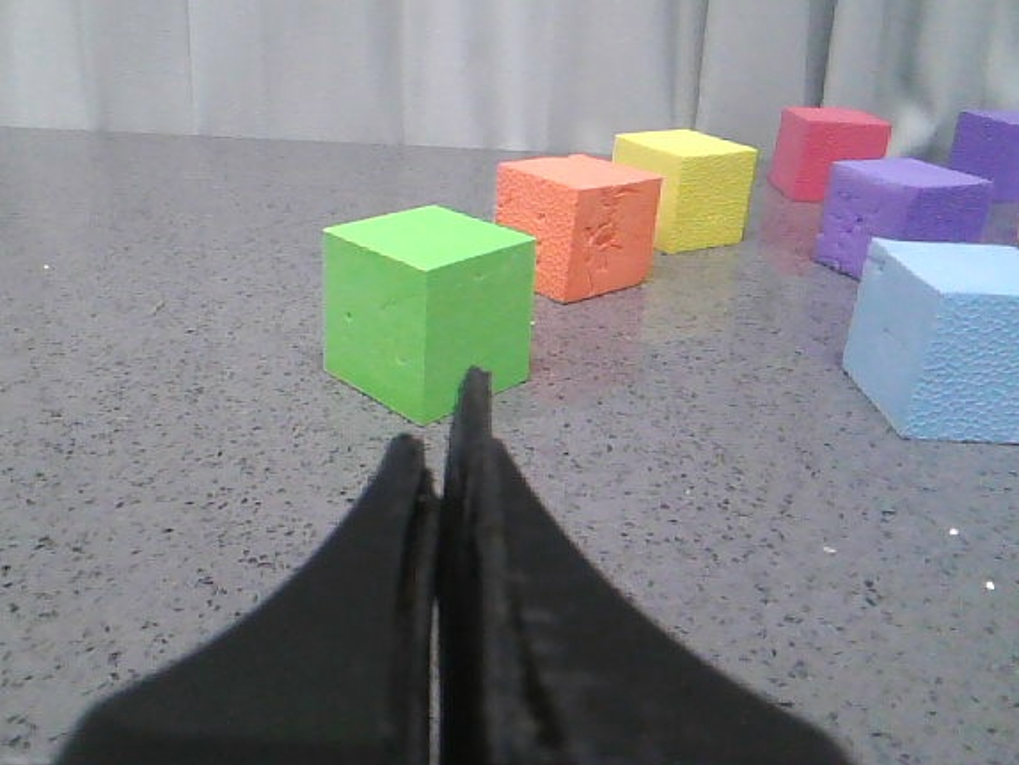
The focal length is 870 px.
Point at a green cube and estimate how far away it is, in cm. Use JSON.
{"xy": [428, 286], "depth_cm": 30.1}
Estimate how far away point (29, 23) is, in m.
0.74
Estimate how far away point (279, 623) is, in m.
0.07
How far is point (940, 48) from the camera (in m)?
0.75
